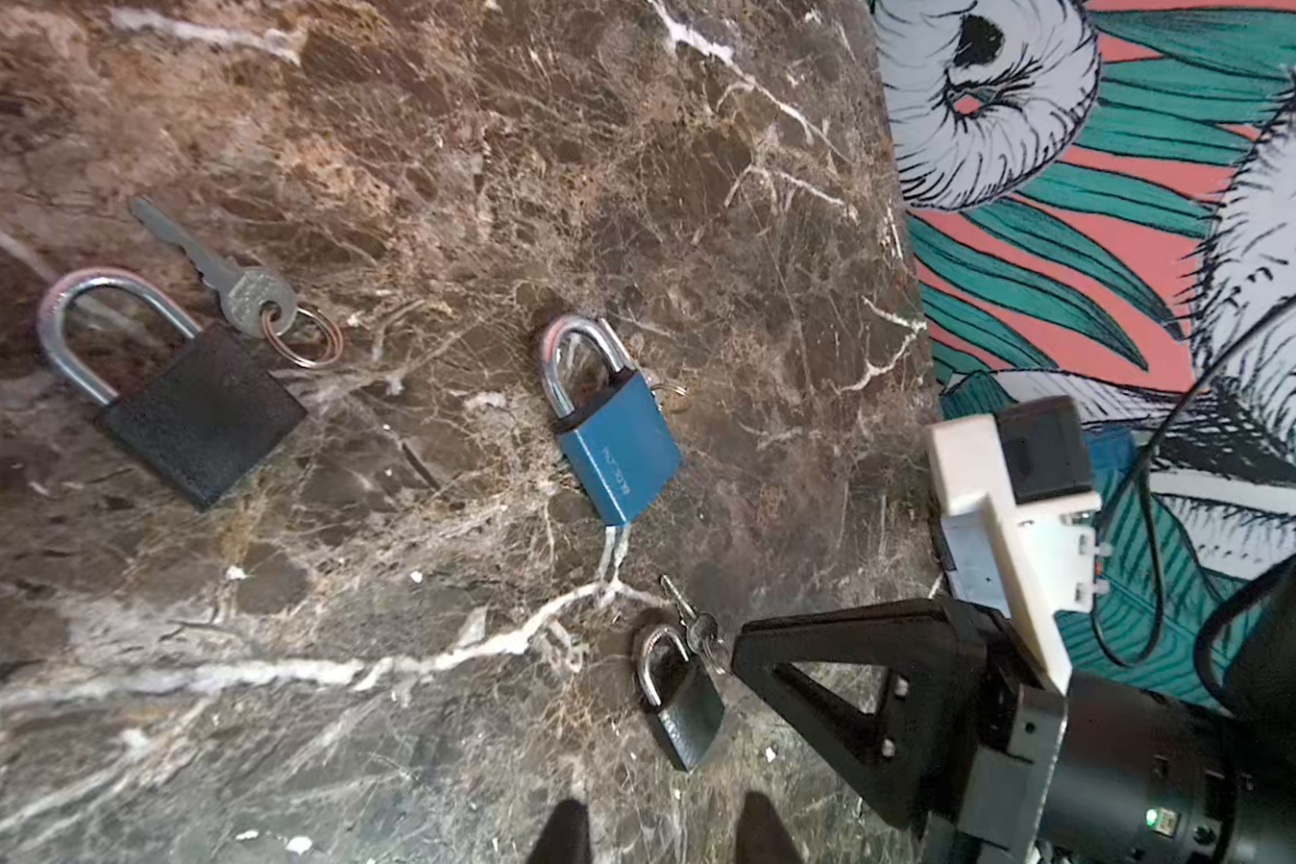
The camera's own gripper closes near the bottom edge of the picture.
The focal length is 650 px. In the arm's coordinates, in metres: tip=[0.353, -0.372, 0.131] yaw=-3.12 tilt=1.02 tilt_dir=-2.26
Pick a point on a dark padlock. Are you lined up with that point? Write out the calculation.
Dark padlock: at (196, 402)
Going straight down, the gripper lands at: (329, 745)
Gap right in the image ≈ -0.042 m
Gap up in the image ≈ 0.074 m
Image right, in the arm's axes = (cos(yaw), sin(yaw)) = (cos(-3.12), sin(-3.12)) = (-1.000, -0.022)
Image up, in the arm's axes = (-sin(yaw), cos(yaw)) = (0.022, -1.000)
Move = gap right · image right + gap up · image up = -0.042 · (-1.000, -0.022) + 0.074 · (0.022, -1.000) = (0.044, -0.073) m
Target = tip + move = (0.353, -0.372) + (0.044, -0.073) = (0.397, -0.445) m
Distance to move = √(0.044² + (-0.073)²) = 0.085 m
Lined up (within 0.02 m)? 0.085 ≥ 0.02, so no
